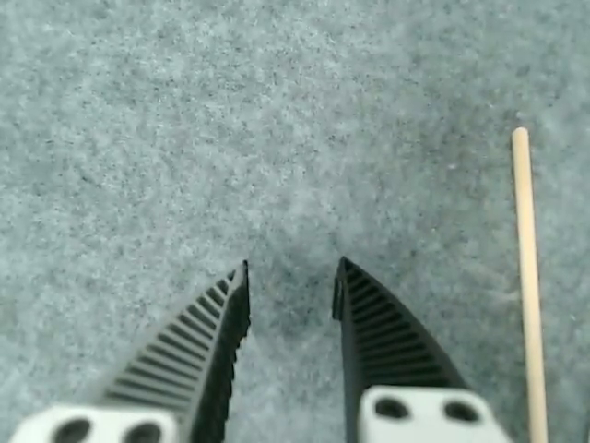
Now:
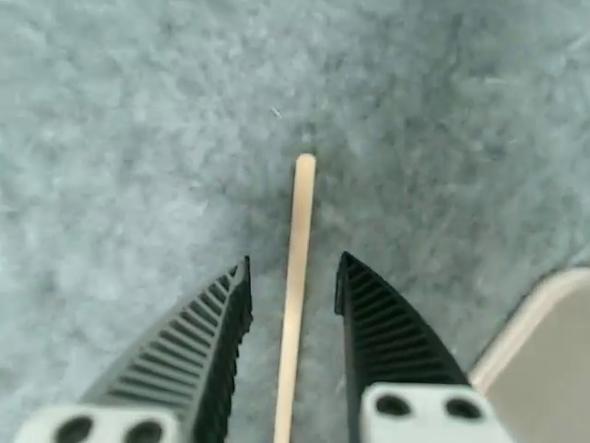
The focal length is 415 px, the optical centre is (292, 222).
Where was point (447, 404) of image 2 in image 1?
on the gripper
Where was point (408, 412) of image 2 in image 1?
on the gripper
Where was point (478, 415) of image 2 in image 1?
on the gripper
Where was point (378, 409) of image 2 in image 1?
on the gripper
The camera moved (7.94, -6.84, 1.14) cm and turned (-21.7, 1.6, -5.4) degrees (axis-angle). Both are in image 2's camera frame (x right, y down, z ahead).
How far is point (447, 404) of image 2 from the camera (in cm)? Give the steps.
Match in image 1: it moves with the camera, so can't triangulate
Depth ≈ 7.6 cm
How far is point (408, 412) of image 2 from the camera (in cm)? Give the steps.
Match in image 1: it moves with the camera, so can't triangulate
Depth ≈ 7.4 cm
